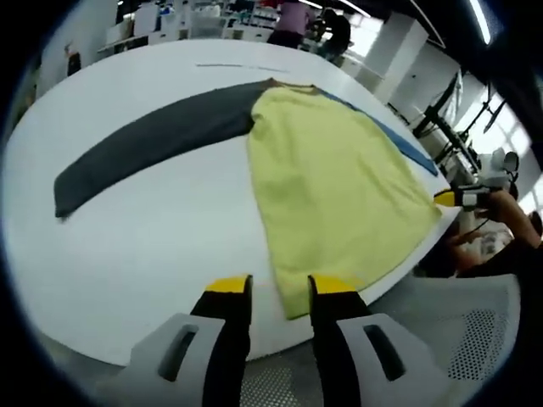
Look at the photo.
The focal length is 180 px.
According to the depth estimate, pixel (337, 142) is 0.280 m from the camera.
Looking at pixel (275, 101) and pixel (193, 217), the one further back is pixel (275, 101).
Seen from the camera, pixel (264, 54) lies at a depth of 0.550 m.
